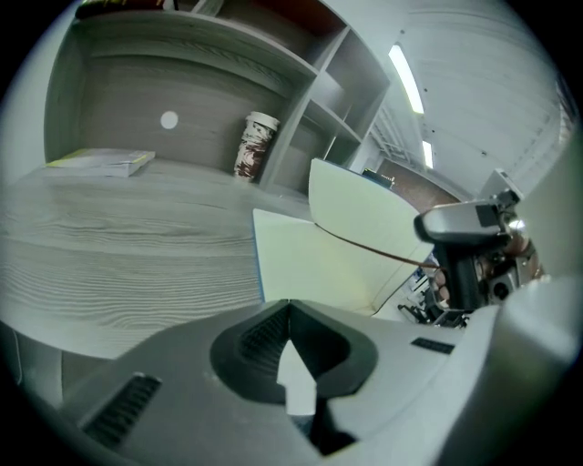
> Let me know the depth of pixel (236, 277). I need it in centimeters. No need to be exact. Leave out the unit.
12
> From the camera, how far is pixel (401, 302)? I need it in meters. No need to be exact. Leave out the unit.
1.41
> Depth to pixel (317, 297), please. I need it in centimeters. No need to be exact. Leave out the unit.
15
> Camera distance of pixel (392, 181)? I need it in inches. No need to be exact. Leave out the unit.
71
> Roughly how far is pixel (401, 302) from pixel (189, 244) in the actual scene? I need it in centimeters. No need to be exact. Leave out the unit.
225
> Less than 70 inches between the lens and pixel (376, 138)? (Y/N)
N
